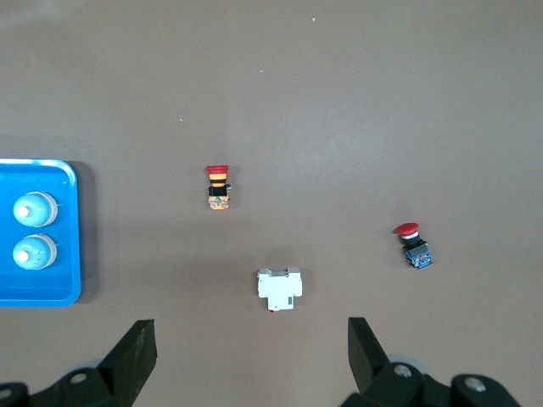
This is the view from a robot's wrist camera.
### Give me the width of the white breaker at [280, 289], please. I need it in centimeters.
7.9

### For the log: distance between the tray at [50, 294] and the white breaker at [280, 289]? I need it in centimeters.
42.6

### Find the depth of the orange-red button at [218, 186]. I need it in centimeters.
57.1

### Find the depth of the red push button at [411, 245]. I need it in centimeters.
58.5

